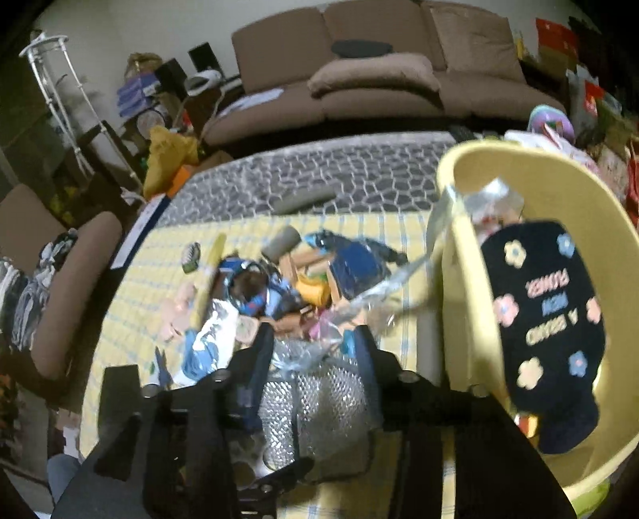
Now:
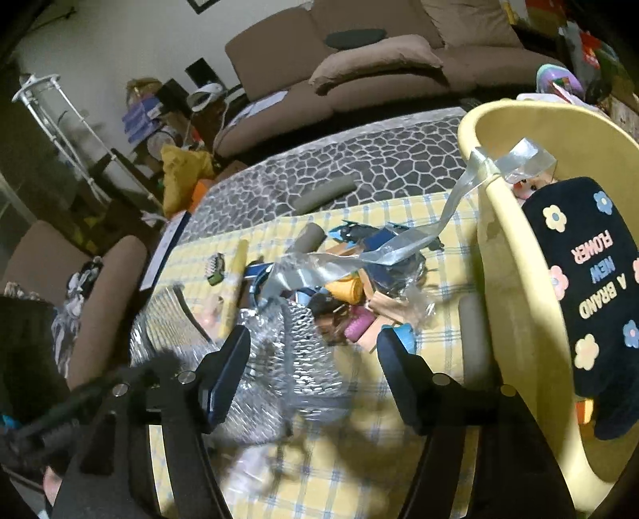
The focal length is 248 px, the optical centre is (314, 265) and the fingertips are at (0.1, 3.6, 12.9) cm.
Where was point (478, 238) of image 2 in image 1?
[442, 261]
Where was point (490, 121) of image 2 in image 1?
[468, 160]
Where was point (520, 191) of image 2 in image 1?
[488, 225]
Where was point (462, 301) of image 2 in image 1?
[420, 316]
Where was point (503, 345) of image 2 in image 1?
[455, 360]
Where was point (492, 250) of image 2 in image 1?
[455, 273]
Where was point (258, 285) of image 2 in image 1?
[233, 278]
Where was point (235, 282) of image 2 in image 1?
[210, 273]
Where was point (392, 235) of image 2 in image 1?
[363, 248]
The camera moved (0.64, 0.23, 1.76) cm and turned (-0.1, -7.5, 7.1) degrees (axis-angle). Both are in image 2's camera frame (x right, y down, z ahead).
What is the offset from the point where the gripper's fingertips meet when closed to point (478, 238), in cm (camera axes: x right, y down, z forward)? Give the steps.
Same point in image 1: (442, 261)
Lens distortion: too large to triangulate
Depth: about 17.8 cm
Right of the camera: about 14.1 cm
Down from the camera: about -2.3 cm
From the fingertips = (right, down, depth) - fingertips = (14.1, -2.3, 17.8) - (0.1, 3.6, 12.9) = (14.0, -5.9, 4.9) cm
If I closed now, would that point be between the fingertips? no
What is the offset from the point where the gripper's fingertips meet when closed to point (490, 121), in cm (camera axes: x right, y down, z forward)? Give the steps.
Same point in image 1: (468, 160)
Lens distortion: too large to triangulate
Depth: about 12.3 cm
Right of the camera: about 12.9 cm
Down from the camera: about -10.6 cm
From the fingertips = (right, down, depth) - fingertips = (12.9, -10.6, 12.3) - (0.1, 3.6, 12.9) = (12.8, -14.2, -0.6) cm
If I closed now, would that point be between the fingertips? no
